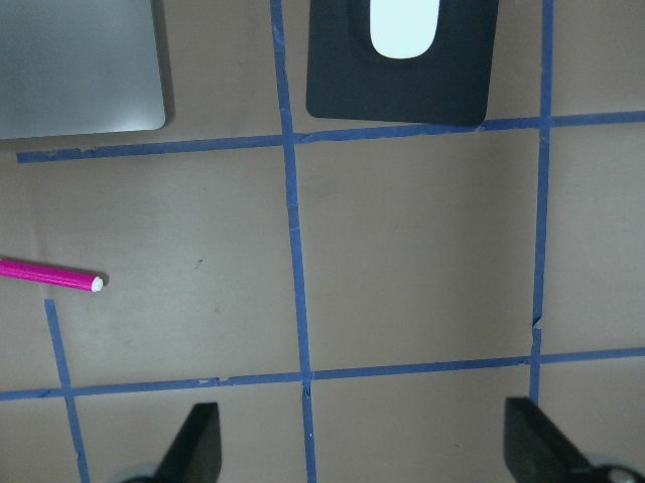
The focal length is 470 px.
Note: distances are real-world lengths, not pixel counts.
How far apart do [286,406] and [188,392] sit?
10.2 centimetres

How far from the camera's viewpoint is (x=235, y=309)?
0.47 meters

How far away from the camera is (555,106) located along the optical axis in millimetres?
432

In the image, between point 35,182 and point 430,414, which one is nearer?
point 35,182

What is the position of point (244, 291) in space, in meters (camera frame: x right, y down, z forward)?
(-0.079, 0.049, 0.464)

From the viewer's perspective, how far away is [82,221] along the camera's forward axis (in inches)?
17.58

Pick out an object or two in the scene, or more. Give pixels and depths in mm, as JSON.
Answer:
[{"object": "mouse", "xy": [403, 26], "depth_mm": 400}]

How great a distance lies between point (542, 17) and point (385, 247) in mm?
249

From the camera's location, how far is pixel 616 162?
0.44 metres

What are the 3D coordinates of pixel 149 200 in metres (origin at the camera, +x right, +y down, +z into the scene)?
(-0.165, -0.039, 0.443)

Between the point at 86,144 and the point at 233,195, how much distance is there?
0.14 metres

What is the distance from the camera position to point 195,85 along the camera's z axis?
1.382 ft

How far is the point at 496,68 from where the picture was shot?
424mm

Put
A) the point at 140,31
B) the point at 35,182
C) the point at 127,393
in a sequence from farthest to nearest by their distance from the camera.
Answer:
1. the point at 127,393
2. the point at 35,182
3. the point at 140,31

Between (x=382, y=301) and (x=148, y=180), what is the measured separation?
254 mm

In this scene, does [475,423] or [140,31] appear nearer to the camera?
[140,31]

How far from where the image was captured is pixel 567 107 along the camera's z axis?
43.2 centimetres

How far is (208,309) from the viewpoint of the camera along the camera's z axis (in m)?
0.47
